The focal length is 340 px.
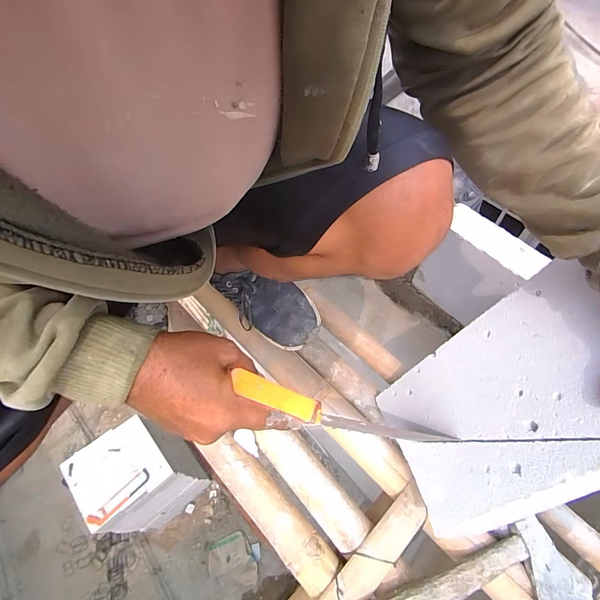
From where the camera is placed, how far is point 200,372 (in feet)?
0.917

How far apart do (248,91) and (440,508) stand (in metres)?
0.445

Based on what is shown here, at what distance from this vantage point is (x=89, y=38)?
14.6 centimetres

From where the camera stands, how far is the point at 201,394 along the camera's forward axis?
27.8 cm

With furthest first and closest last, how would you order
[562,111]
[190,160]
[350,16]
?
1. [562,111]
2. [190,160]
3. [350,16]

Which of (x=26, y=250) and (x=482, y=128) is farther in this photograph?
(x=482, y=128)

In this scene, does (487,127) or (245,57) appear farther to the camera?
(487,127)

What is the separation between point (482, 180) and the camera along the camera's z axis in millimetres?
316

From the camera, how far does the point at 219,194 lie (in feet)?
0.818

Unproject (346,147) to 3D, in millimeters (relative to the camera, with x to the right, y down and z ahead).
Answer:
(30, -93, 202)

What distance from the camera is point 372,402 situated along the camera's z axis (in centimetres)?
54.4

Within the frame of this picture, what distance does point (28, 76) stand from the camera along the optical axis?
0.474 ft

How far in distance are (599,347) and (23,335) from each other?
0.461 metres

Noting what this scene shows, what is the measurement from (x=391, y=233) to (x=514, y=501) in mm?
292

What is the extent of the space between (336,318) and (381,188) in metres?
0.394

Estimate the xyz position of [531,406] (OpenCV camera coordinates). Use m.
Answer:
(0.243, 0.111, 0.326)

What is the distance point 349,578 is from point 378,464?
0.138 metres

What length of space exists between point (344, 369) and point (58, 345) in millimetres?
417

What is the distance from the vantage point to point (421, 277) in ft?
2.287

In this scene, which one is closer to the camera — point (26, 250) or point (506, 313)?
point (26, 250)

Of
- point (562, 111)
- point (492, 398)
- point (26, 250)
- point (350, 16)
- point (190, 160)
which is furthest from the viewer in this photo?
point (492, 398)

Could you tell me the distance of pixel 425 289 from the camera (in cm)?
70.8

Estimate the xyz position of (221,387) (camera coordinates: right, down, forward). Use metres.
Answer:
(-0.060, 0.071, 0.283)
